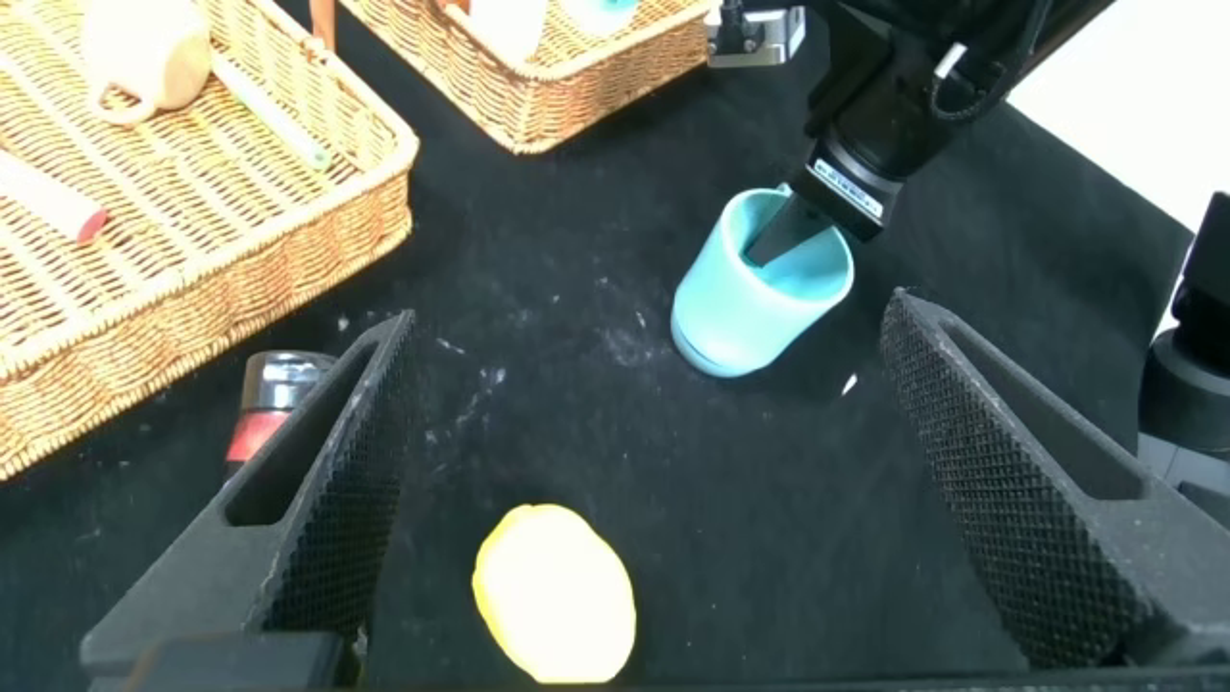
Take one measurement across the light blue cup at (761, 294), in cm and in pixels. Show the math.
True size: about 6.9 cm
Edge pixels: (704, 248), (804, 329)
Size in the image = sqrt((804 - 704)^2 + (329 - 248)^2) = 129 px
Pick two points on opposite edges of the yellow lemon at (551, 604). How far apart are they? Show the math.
True size: about 6.0 cm
Edge pixels: (503, 653), (610, 546)
Size in the image = sqrt((610 - 503)^2 + (653 - 546)^2) = 151 px
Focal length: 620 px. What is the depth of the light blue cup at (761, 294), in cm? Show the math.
Distance from the camera = focal length * true size / size in the image = 620 * 6.9 / 129 = 33.2 cm
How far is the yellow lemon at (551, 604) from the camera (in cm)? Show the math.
Distance from the camera = focal length * true size / size in the image = 620 * 6.0 / 151 = 24.6 cm
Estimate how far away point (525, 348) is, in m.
0.366
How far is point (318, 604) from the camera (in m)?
0.078
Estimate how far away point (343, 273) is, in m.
0.352
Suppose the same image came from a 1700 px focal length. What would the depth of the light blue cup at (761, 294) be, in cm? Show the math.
Distance from the camera = focal length * true size / size in the image = 1700 * 6.9 / 129 = 90.9 cm
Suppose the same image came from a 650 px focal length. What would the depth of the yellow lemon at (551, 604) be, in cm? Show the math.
Distance from the camera = focal length * true size / size in the image = 650 * 6.0 / 151 = 25.8 cm
